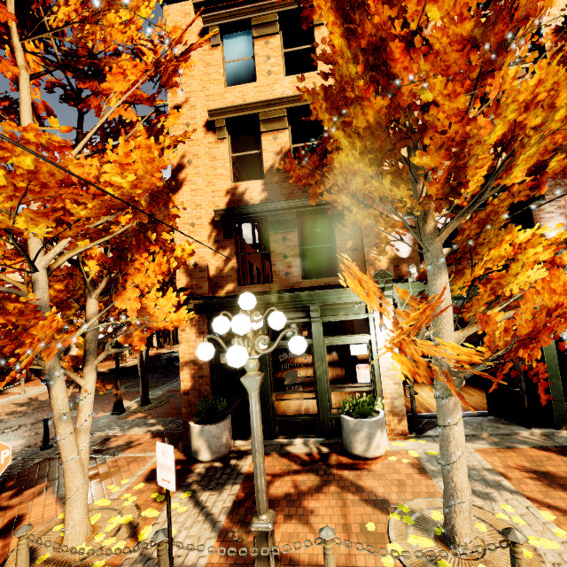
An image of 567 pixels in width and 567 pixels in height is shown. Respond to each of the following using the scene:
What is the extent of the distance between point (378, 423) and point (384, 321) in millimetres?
2411

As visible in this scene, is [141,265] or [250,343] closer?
[250,343]

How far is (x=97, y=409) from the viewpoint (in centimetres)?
1216

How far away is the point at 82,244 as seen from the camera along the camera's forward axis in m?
5.01

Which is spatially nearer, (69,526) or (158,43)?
(69,526)

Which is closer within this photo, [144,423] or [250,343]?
[250,343]

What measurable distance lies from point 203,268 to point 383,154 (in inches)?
224

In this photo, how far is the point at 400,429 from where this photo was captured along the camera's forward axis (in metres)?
7.01

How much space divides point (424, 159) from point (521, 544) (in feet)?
13.8

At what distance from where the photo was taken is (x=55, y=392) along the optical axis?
14.1 feet

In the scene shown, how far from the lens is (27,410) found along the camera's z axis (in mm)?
12906

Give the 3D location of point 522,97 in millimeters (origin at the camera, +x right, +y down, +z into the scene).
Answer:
(2229, -1741, 2646)

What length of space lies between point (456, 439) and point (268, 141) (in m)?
8.09

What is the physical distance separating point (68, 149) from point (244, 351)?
2.68m

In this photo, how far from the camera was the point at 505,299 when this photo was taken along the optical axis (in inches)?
167

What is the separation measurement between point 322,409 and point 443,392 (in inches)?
158

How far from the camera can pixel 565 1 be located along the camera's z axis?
7.23 meters

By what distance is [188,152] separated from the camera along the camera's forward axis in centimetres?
821

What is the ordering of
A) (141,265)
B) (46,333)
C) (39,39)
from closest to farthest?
(46,333)
(141,265)
(39,39)

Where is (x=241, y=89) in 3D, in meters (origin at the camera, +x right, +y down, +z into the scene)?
(-1.25, -5.76, 8.44)

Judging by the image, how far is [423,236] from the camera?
4137mm

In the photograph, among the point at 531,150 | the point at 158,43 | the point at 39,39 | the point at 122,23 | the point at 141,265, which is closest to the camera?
the point at 531,150

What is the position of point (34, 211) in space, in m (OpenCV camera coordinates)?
(-2.82, -0.82, 3.20)
